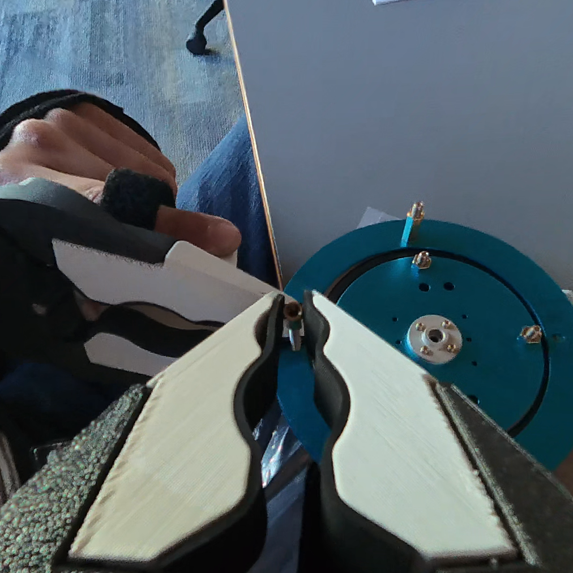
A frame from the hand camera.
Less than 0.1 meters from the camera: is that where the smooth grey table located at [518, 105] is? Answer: nope
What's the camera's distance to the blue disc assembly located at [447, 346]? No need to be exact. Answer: 16 centimeters
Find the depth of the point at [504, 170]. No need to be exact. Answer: 25 centimeters
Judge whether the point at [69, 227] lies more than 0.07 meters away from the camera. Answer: yep
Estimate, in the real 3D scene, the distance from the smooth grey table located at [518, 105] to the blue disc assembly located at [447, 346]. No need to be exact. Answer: 19 centimeters
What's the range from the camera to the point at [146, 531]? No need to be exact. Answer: 6 centimeters
